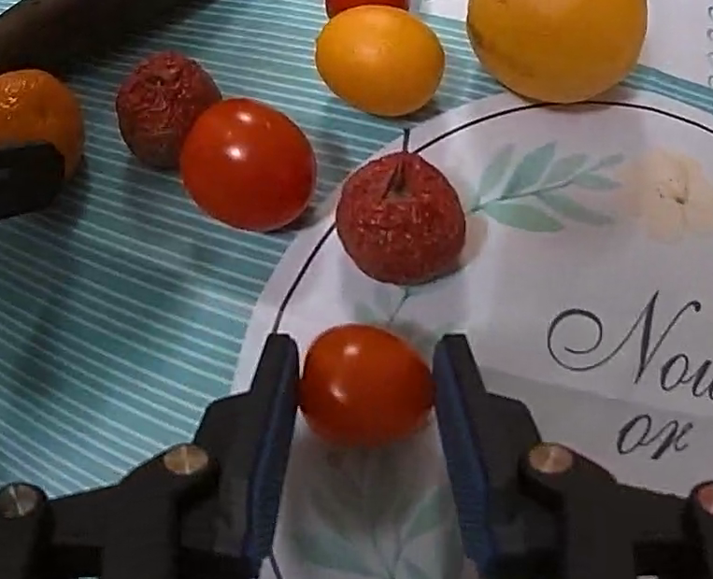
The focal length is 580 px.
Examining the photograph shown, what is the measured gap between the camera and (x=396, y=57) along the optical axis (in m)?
0.138

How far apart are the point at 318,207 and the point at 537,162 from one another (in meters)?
0.063

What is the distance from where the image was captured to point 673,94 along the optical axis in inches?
6.17

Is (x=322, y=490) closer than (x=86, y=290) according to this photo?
Yes

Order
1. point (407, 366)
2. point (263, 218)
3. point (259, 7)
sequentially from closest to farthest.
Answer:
point (407, 366), point (263, 218), point (259, 7)

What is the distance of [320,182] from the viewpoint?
15.6cm

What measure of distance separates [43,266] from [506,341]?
0.438ft

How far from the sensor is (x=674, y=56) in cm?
16.2

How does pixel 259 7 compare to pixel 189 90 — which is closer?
pixel 189 90

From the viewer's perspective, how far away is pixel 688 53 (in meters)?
0.162

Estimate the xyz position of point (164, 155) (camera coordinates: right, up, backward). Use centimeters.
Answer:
(-5.4, 3.6, -14.9)

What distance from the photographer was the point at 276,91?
6.60 inches

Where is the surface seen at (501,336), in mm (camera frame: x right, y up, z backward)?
(36, -12, -139)

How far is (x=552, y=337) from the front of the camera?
0.451ft

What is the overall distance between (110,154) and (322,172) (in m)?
0.069

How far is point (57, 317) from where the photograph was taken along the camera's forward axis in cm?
14.9

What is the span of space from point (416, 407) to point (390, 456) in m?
0.021

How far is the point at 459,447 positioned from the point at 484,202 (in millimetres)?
77

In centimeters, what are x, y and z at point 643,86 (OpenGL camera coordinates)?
(9.3, 6.3, -15.8)

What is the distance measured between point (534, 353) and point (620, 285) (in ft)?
0.100

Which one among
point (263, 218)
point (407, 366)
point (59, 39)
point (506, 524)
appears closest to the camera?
point (506, 524)

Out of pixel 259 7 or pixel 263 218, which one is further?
pixel 259 7

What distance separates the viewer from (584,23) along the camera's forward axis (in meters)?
0.122
